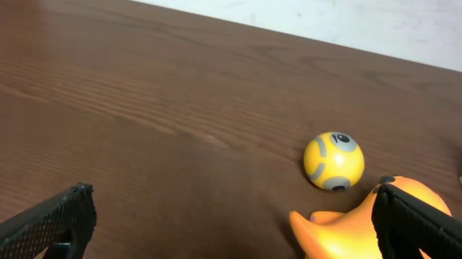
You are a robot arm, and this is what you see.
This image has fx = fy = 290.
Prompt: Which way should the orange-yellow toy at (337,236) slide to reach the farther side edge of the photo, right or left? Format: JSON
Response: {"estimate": "left"}

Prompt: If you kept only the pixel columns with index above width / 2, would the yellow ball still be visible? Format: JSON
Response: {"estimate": "yes"}

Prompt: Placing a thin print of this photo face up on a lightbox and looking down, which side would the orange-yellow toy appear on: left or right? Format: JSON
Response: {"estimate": "right"}

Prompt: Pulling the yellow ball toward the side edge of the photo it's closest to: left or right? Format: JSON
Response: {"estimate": "right"}

